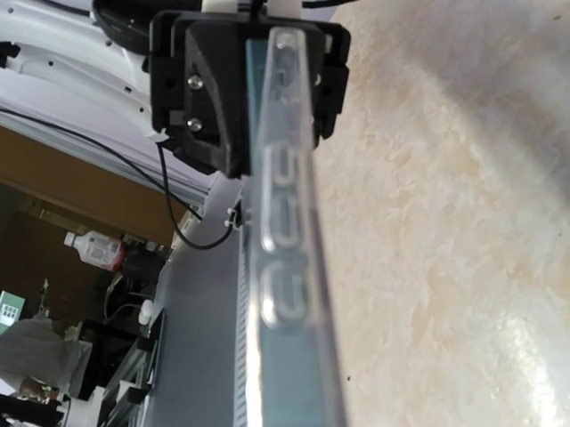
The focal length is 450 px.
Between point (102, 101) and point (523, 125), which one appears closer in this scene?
point (523, 125)

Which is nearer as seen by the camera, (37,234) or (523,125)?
(523,125)

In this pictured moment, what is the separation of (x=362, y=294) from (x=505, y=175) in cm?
13.1

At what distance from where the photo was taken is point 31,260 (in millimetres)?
4860

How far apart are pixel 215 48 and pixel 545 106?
0.18 metres

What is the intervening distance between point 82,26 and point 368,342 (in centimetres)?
32.7

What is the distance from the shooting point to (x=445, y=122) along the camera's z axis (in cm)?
30.6

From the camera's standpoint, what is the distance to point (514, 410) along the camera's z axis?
0.589 ft

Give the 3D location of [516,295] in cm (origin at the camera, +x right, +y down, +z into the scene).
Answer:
(11.4, 4.0, 20.4)

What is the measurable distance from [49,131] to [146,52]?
0.55 meters

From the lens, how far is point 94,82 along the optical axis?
44.9cm

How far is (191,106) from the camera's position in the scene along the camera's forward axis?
206mm

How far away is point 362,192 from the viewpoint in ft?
1.22

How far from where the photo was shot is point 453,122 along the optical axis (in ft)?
0.97

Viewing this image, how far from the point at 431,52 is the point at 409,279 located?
19.5 centimetres

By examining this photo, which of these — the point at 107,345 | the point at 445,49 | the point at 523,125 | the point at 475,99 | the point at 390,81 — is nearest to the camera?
the point at 523,125

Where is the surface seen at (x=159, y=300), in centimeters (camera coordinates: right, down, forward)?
(-25.0, 17.9, 91.4)

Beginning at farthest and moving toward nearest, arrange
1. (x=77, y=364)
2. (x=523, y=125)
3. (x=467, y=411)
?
(x=77, y=364) > (x=523, y=125) > (x=467, y=411)

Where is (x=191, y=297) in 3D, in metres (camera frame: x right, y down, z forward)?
(-0.142, 0.133, 0.707)

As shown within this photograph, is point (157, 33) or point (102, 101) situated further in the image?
point (102, 101)

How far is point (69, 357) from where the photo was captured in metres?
2.51

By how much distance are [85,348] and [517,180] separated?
291.0 cm

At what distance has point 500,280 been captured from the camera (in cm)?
21.6
